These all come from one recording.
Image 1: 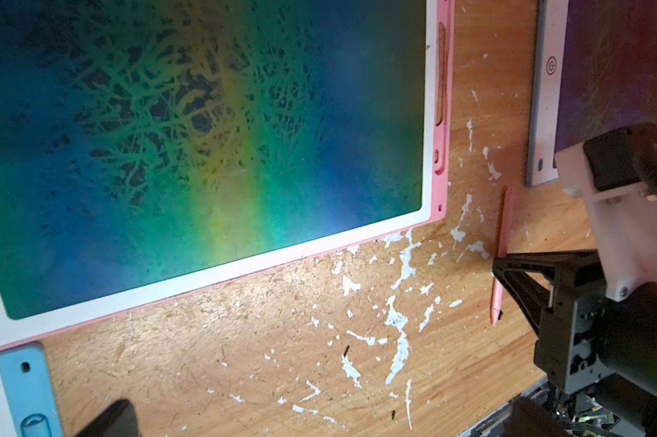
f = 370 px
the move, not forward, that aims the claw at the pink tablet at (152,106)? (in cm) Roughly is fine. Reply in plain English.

To center the pink tablet at (152,106) on the tool axis, the gripper moves 8 cm left and 5 cm up.

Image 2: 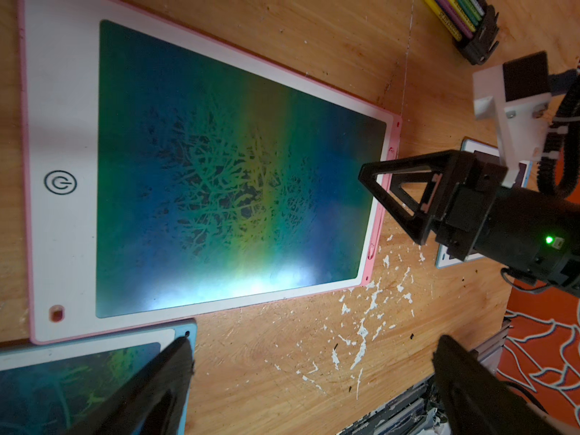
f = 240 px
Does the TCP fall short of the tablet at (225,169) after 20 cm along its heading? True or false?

False.

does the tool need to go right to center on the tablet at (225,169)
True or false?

False.

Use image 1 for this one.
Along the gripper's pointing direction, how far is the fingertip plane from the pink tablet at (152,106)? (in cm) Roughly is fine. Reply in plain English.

The pink tablet at (152,106) lies ahead of the gripper tips, along the gripper axis, by 11 cm.

